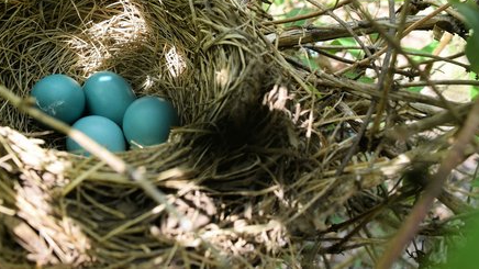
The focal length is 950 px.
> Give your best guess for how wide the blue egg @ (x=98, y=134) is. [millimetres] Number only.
18
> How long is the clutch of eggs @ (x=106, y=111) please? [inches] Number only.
2.7
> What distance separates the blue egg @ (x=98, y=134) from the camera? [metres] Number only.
0.425
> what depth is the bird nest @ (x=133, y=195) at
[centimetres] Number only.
33.9
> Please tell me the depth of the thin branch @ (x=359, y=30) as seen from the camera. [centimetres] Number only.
38.7
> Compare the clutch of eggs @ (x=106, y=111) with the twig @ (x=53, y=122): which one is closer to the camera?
twig
